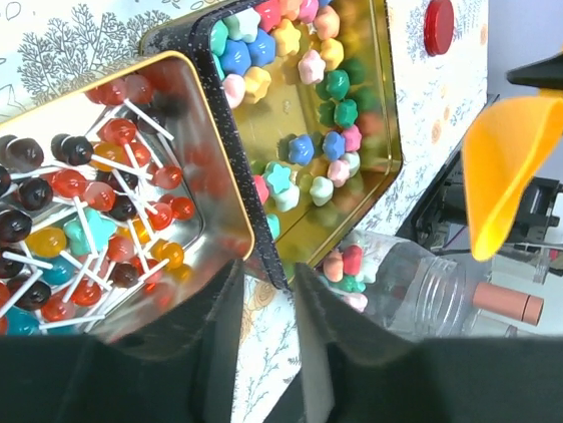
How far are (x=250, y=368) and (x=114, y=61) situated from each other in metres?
0.25

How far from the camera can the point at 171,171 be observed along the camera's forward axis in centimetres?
22.0

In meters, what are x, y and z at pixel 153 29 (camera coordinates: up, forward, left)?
(0.095, 0.204, 0.066)

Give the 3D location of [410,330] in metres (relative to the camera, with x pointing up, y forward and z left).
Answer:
(-0.083, 0.274, -0.090)

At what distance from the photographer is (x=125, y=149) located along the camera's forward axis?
0.20 meters

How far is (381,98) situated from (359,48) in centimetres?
4.4

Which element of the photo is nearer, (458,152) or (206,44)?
(206,44)

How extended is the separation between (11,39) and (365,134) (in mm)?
269

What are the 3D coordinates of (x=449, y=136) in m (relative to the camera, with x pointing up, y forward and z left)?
(0.111, 0.593, -0.250)

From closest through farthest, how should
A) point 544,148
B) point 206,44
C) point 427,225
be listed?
point 206,44 < point 544,148 < point 427,225

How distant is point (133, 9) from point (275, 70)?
107 mm

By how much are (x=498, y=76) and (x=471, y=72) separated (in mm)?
145

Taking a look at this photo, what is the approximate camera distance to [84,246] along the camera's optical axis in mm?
184

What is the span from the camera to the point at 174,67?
179 mm

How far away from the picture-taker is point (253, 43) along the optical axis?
245mm

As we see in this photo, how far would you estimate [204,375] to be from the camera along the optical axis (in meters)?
0.07

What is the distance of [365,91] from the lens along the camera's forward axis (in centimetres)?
33.2

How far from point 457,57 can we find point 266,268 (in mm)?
480

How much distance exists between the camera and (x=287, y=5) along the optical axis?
0.839ft

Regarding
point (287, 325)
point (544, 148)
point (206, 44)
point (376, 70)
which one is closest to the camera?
point (206, 44)

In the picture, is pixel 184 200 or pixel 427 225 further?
pixel 427 225

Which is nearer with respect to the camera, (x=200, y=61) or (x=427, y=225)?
(x=200, y=61)

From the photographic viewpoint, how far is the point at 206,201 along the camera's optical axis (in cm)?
23.5
